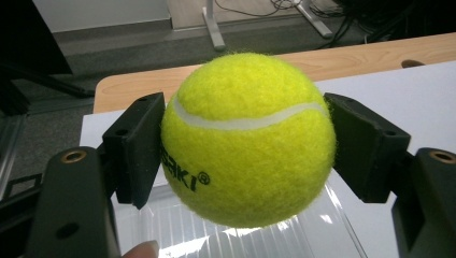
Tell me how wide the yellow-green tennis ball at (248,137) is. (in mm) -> 67 mm
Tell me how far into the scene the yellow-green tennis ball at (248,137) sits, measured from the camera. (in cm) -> 7.6 cm
